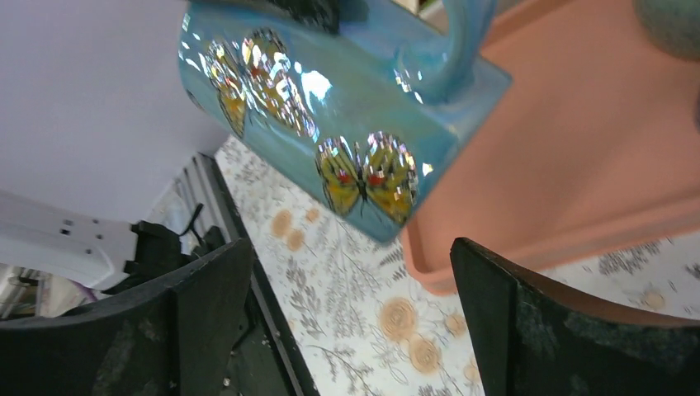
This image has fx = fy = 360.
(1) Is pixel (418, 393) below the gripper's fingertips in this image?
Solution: Yes.
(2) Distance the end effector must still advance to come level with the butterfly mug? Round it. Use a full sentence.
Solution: For the fingertips to be even with the butterfly mug, the arm must advance 0.01 meters.
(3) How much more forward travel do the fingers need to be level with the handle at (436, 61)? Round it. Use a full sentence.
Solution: The along-axis distance from the fingertips to the handle at (436, 61) works out to 0.01 meters.
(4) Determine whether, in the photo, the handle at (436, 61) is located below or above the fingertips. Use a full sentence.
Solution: In the photo, the handle at (436, 61) is above the fingertips.
